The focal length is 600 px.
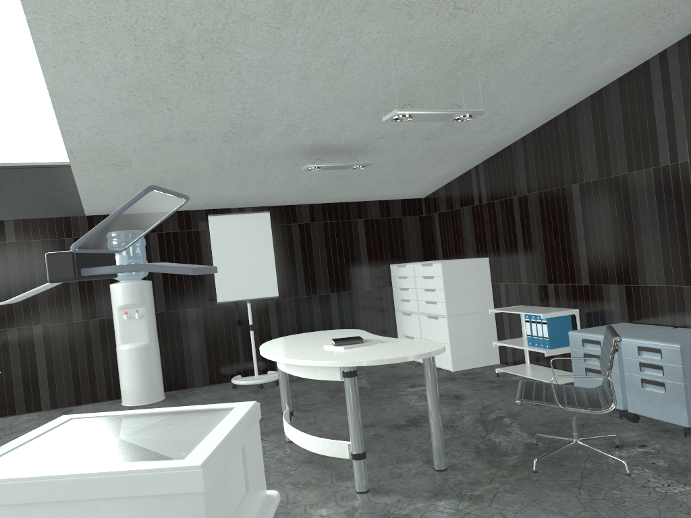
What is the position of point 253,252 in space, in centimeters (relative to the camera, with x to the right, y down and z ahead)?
(-100, -7, 652)

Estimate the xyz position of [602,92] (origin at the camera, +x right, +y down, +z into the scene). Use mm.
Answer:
(2068, -1345, 4819)

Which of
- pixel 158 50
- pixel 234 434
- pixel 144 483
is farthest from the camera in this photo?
pixel 158 50

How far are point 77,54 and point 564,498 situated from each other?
3462 mm

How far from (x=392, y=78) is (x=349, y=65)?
0.40m

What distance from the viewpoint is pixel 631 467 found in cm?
333

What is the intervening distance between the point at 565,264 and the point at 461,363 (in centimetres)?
162

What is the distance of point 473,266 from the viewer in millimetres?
6414

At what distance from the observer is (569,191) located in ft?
17.2

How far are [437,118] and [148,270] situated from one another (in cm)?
280

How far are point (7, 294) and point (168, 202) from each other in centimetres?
554

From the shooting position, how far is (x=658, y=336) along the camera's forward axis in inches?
159

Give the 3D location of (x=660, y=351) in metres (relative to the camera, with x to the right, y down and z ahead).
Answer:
(2.01, 0.59, 3.82)

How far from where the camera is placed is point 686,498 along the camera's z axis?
2899 mm

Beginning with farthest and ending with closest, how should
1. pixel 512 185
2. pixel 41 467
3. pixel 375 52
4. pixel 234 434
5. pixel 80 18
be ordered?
pixel 512 185, pixel 375 52, pixel 80 18, pixel 234 434, pixel 41 467

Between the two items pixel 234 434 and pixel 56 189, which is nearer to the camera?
pixel 234 434

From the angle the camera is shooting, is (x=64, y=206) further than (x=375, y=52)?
Yes

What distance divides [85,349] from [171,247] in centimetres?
138

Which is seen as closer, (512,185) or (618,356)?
(618,356)

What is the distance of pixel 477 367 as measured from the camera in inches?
253

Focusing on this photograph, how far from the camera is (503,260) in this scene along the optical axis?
6260 millimetres

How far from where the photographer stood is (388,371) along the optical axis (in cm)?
667

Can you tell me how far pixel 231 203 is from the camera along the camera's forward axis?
667 centimetres
